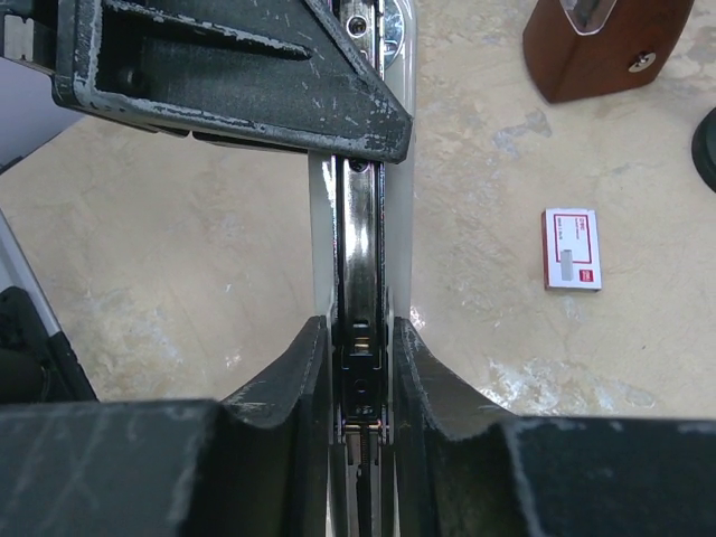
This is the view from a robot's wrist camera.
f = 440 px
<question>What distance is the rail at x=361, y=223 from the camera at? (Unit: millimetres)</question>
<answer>About 135 millimetres</answer>
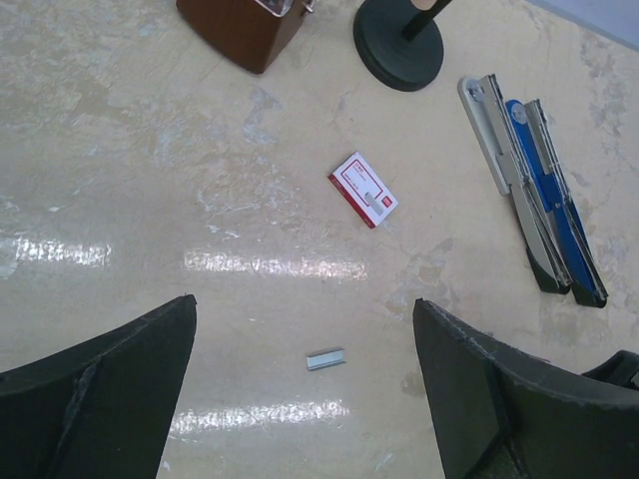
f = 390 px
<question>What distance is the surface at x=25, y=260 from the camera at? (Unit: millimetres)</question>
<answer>About 271 millimetres</answer>
